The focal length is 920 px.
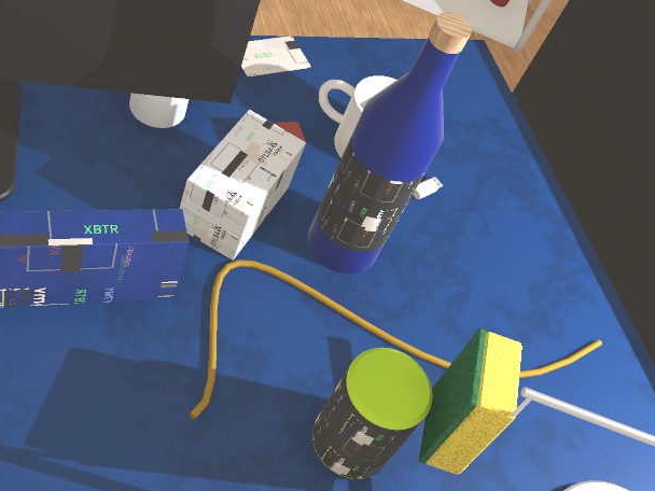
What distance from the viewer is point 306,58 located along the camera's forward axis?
43.90 inches

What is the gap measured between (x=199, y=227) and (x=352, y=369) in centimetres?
24.0

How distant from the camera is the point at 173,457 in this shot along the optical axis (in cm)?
77.5

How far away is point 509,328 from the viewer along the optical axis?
0.959 metres

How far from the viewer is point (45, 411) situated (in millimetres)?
767

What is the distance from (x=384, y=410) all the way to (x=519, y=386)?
0.241 m

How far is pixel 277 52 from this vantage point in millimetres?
1105

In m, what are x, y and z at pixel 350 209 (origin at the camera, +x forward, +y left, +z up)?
(0.867, -0.022, 0.034)

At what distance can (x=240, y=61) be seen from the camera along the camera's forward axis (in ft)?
2.852

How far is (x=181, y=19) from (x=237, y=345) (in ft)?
0.975

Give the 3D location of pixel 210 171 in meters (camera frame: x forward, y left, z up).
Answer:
(0.870, 0.110, 0.069)

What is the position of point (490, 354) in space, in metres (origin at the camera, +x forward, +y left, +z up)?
(0.712, -0.126, -0.085)

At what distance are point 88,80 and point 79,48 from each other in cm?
3.9

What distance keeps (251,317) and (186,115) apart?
257 mm

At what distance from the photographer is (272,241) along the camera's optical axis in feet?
3.075

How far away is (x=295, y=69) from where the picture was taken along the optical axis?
1097mm

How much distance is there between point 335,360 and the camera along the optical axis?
87.6 cm

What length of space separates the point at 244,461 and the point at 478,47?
2.240 feet
